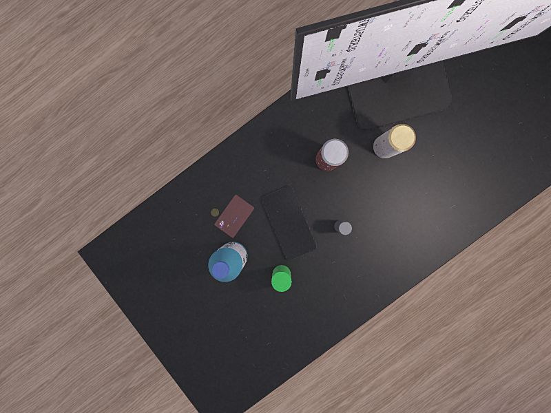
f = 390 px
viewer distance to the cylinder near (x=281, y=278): 80.3 cm
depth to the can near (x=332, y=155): 74.7 cm
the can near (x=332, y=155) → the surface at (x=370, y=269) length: 29.9 cm
